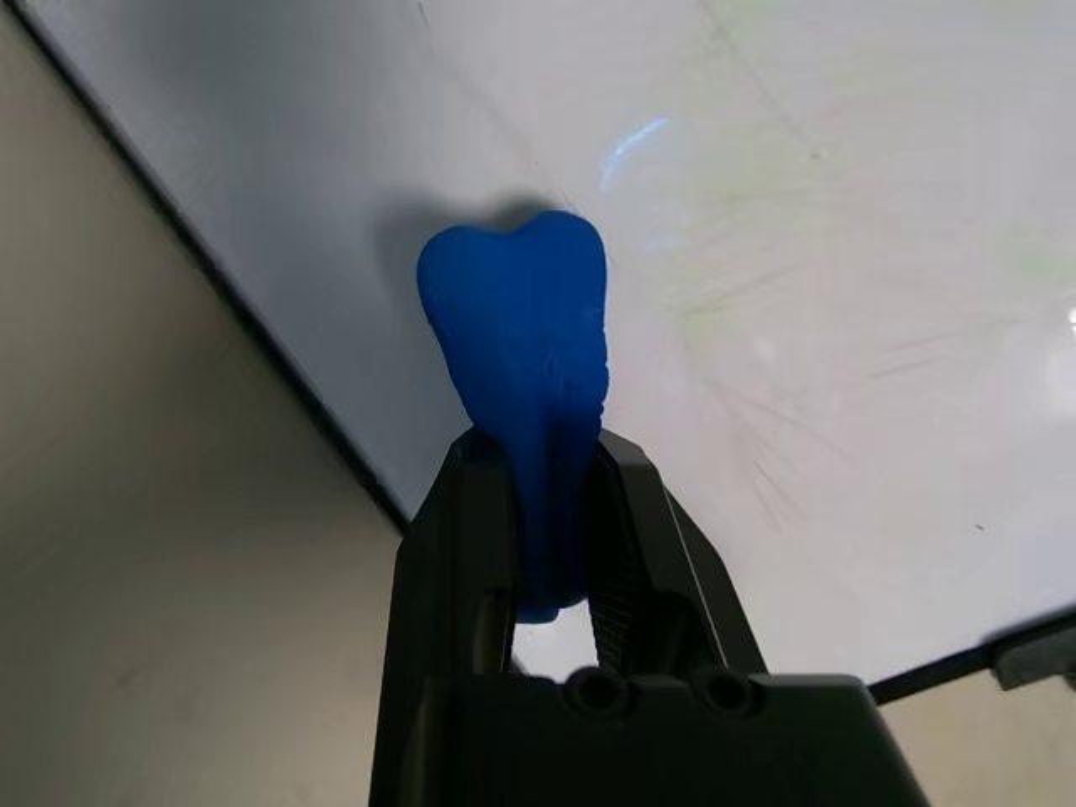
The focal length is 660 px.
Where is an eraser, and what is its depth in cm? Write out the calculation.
Position in the image: (523, 337)
Edge pixels: (505, 230), (565, 605)
Apparent span = √((565 − 505)² + (605 − 230)²) = 380 px
True span ≈ 6.8 cm
Depth = focal length × true span ÷ apparent span = 660 × 6.8 ÷ 380 = 11.8 cm
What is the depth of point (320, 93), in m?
0.128
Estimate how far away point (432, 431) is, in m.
0.158
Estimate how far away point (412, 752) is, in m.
0.063
